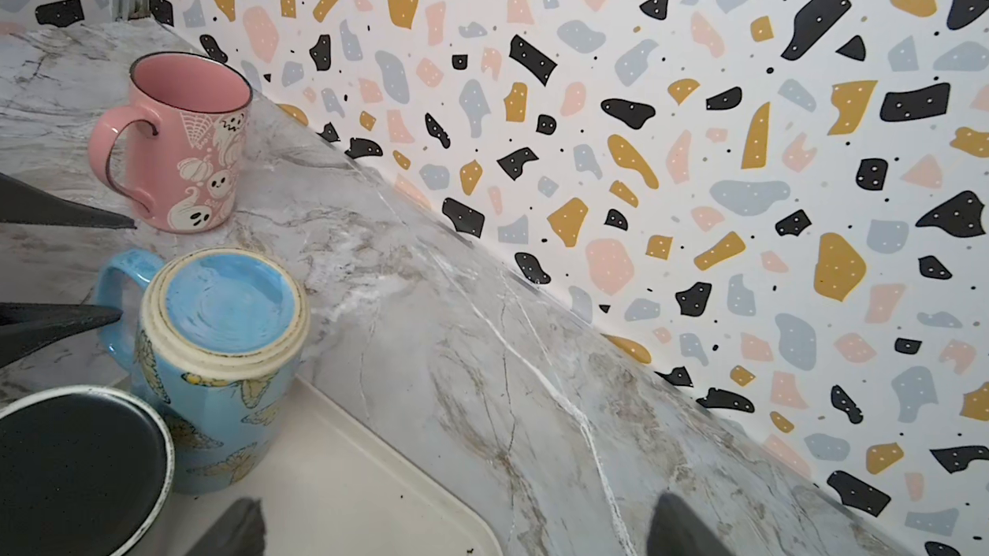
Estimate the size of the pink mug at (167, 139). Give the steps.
Actual size ≈ 13.9 cm
Endpoints: (152, 226), (184, 52)
Apparent size = sqrt((184 - 152)^2 + (226 - 52)^2) = 177 px
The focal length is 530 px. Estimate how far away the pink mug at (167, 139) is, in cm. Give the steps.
Distance from the camera = focal length * actual size / apparent size = 530 * 13.9 / 177 = 41.6 cm
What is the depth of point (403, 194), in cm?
63.9
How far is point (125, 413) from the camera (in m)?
0.24
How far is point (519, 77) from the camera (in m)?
0.56
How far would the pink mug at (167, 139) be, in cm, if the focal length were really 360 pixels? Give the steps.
Distance from the camera = focal length * actual size / apparent size = 360 * 13.9 / 177 = 28.3 cm
